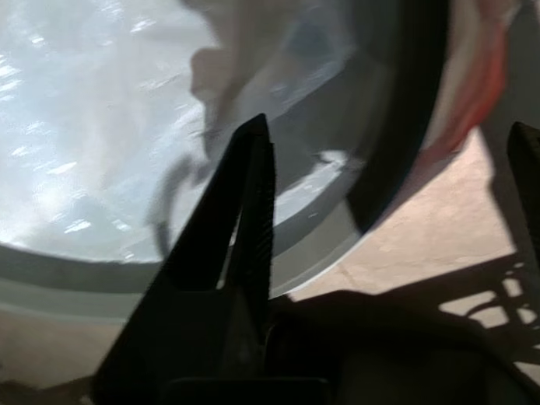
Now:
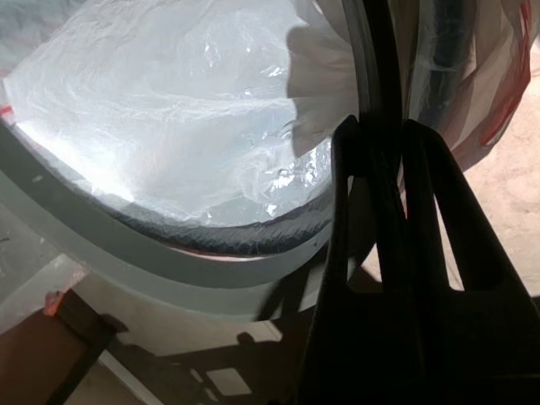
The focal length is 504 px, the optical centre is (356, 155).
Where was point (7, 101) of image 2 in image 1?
out of view
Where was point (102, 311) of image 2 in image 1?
out of view
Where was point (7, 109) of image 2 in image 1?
out of view
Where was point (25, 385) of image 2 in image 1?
out of view
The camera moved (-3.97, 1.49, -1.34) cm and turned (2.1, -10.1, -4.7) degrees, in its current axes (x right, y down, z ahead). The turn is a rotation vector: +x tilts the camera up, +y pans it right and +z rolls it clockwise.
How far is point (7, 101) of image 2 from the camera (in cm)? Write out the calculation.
Same point in image 1: out of view, so can't triangulate
Estimated depth ≈ 22.9 cm
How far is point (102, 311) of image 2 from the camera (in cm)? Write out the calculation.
Same point in image 1: out of view, so can't triangulate
Estimated depth ≈ 82.7 cm
